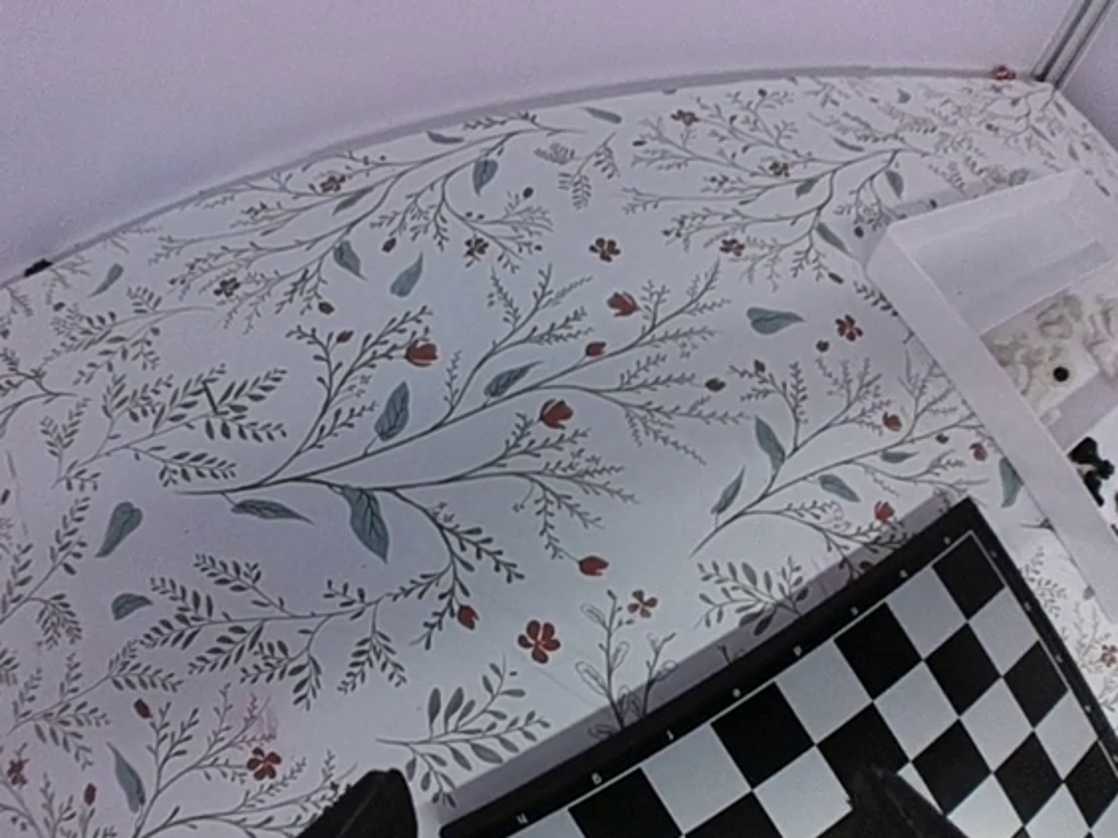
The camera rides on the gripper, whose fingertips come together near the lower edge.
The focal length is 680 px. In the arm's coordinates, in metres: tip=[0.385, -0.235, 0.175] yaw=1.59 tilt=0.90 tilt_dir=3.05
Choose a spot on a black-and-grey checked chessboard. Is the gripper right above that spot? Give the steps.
Black-and-grey checked chessboard: at (690, 835)
Spot straight below the gripper: (574, 788)
Gap right in the picture ≈ 0.044 m
Gap up in the picture ≈ -0.018 m
Picture right, in the arm's axes = (cos(yaw), sin(yaw)) = (cos(1.59), sin(1.59)) = (-0.019, 1.000)
Picture up, in the arm's axes = (-sin(yaw), cos(yaw)) = (-1.000, -0.019)
Move = gap right * picture right + gap up * picture up = 0.044 * (-0.019, 1.000) + (-0.018) * (-1.000, -0.019) = (0.017, 0.044) m
Target = tip + move = (0.385, -0.235) + (0.017, 0.044) = (0.402, -0.191) m
Distance to move = sqrt(0.017^2 + 0.044^2) = 0.047 m
Lined up (within 0.02 m)? 0.047 >= 0.02, so no
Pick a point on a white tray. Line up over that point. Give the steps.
White tray: at (964, 269)
Spot straight below the gripper: (574, 788)
Gap right in the picture ≈ 0.243 m
Gap up in the picture ≈ 0.295 m
Picture right, in the arm's axes = (cos(yaw), sin(yaw)) = (cos(1.59), sin(1.59)) = (-0.019, 1.000)
Picture up, in the arm's axes = (-sin(yaw), cos(yaw)) = (-1.000, -0.019)
Move = gap right * picture right + gap up * picture up = 0.243 * (-0.019, 1.000) + 0.295 * (-1.000, -0.019) = (-0.300, 0.237) m
Target = tip + move = (0.385, -0.235) + (-0.300, 0.237) = (0.085, 0.002) m
Distance to move = sqrt((-0.300)^2 + 0.237^2) = 0.382 m
Lined up before the move (within 0.02 m)? 0.382 >= 0.02, so no
